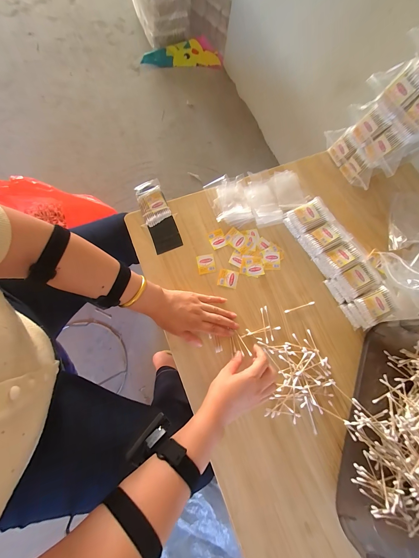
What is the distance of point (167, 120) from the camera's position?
117.4 centimetres

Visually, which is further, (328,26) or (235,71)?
(235,71)

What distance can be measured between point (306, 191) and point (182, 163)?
730 mm

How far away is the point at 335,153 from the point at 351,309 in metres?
0.403

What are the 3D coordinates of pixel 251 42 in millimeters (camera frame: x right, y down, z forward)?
(211, -1182, 1098)

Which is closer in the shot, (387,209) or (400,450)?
(400,450)

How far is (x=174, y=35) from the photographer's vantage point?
3.891ft

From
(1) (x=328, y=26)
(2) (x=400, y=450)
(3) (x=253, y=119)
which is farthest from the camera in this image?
(3) (x=253, y=119)

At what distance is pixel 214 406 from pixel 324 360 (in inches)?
10.10

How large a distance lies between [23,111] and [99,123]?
1.555ft

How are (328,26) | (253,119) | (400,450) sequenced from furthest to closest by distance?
1. (253,119)
2. (328,26)
3. (400,450)

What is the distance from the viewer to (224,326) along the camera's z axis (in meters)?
0.469

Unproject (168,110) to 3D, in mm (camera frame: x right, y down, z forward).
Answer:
(-219, -901, 1182)

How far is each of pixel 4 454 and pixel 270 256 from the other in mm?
503

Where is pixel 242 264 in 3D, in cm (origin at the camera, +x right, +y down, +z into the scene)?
(7.6, -3.6, 53.0)

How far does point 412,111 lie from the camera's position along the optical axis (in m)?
0.436

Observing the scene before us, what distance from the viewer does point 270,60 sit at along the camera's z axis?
3.549 ft

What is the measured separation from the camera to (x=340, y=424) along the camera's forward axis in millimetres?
464

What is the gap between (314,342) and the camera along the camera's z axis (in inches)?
19.71

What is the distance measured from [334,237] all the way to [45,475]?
0.686 m

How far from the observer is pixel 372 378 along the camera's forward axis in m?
0.580

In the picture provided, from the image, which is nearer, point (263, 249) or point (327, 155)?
point (263, 249)

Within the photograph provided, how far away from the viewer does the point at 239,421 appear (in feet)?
1.466
